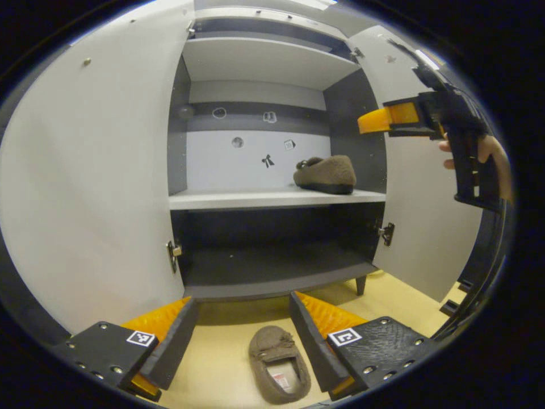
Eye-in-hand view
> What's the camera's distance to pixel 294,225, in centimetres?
approximately 63.6 cm
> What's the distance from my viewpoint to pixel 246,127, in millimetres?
approximately 562 mm
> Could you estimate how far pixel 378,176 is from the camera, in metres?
approximately 0.458 m
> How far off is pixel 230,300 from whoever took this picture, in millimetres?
approximately 308 mm
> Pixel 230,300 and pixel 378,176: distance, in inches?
approximately 20.3 in
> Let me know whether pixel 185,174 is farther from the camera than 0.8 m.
no
